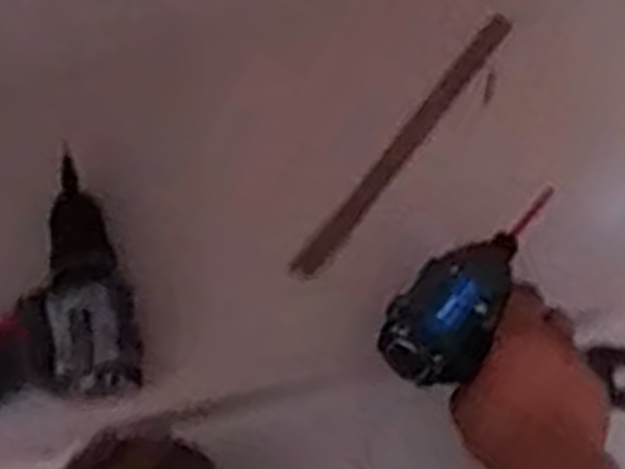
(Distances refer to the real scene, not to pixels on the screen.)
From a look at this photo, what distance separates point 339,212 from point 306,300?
0.247ft

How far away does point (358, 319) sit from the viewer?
0.864m

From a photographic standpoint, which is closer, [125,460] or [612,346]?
[125,460]

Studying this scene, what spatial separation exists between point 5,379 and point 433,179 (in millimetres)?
363

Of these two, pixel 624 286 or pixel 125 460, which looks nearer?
pixel 125 460

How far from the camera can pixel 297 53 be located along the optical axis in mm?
890

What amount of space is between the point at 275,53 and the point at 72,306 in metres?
0.261

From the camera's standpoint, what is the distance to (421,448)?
854 mm

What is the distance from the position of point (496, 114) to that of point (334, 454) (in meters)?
0.304

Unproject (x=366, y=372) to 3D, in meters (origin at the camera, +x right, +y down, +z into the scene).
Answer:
(0.043, 0.110, 0.861)

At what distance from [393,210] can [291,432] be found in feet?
0.635

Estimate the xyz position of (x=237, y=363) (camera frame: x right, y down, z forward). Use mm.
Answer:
(-58, 101, 855)

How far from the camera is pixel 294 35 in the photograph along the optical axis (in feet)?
2.925

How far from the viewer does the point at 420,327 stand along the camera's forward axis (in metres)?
0.704

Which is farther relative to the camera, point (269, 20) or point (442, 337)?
point (269, 20)

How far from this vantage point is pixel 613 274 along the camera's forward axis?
83.8 cm

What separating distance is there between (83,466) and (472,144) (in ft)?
1.275

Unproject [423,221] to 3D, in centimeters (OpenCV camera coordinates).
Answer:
(9.0, -1.1, 86.3)

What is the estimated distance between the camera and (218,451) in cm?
84.8

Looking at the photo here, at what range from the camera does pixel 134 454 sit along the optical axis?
73.2 centimetres

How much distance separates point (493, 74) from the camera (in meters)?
0.882
